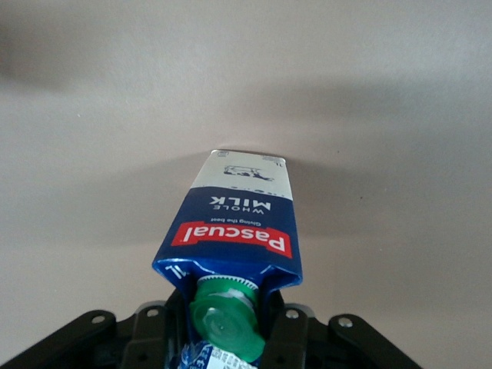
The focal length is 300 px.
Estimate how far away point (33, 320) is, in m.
0.38
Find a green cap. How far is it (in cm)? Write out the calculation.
Pixel: (224, 320)
Opposite edges: (218, 276), (232, 352)
Size in the image = sqrt((232 - 218)**2 + (352 - 276)**2) = 77 px
Real size ~ 3.3 cm
Depth = focal length * real size / size in the image = 300 * 3.3 / 77 = 12.9 cm
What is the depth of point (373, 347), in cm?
9.6
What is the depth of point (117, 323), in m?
0.12
